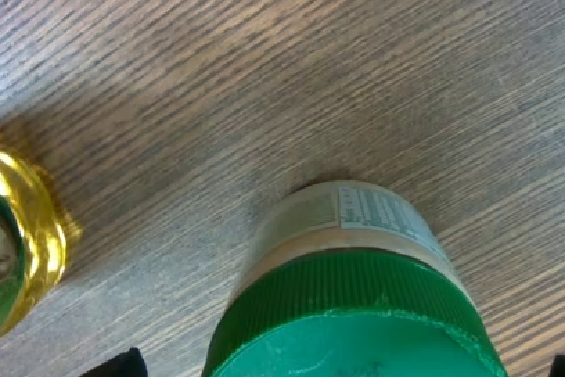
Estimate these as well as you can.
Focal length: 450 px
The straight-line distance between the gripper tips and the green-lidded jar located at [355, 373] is 0.015 meters.
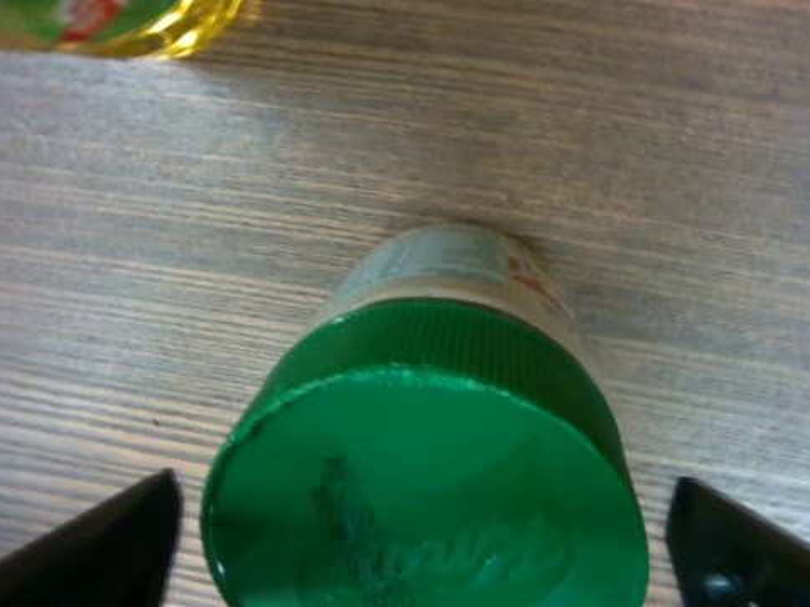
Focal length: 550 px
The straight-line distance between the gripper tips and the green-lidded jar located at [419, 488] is 0.025 meters.
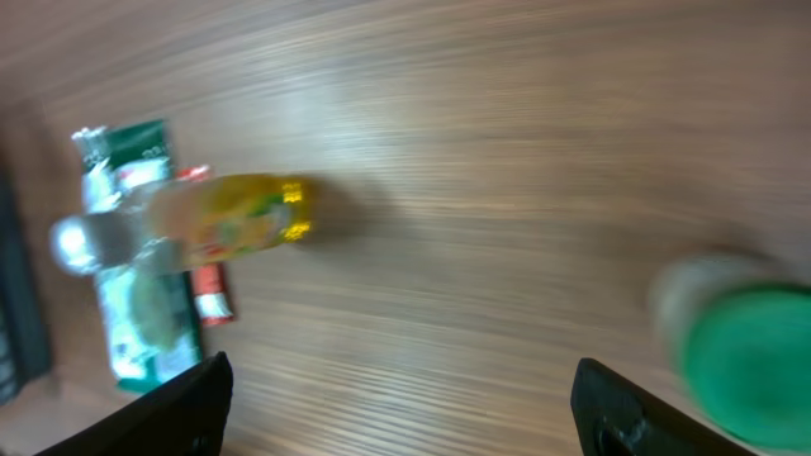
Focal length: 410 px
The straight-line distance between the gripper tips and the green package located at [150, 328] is 0.386 meters.
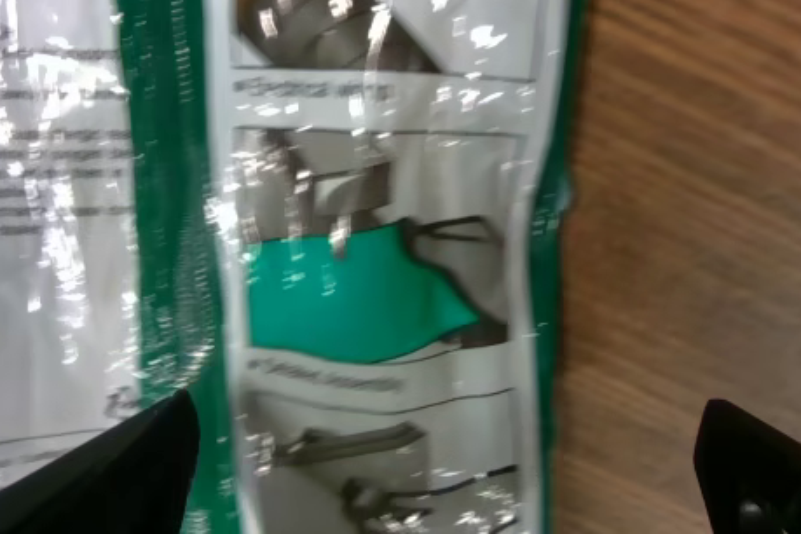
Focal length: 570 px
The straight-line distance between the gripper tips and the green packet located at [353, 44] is 0.069 meters.
